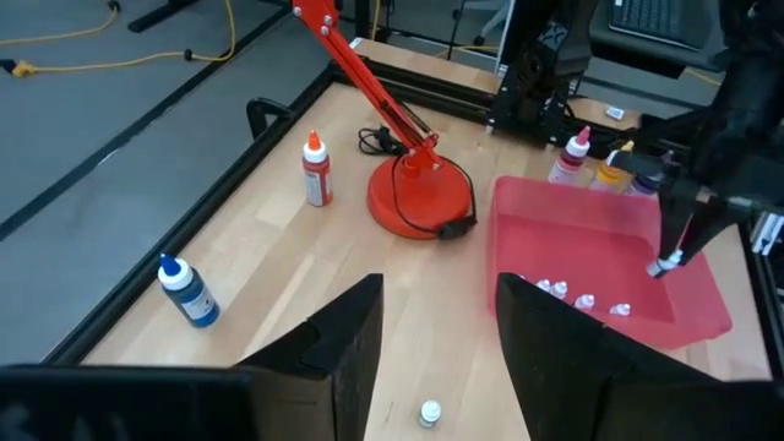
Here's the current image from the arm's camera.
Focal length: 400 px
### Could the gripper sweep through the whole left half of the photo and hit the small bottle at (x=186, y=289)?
yes

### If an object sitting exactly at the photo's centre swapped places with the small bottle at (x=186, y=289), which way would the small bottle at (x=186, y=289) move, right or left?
right

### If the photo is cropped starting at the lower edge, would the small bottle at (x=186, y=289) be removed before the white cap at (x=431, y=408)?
no

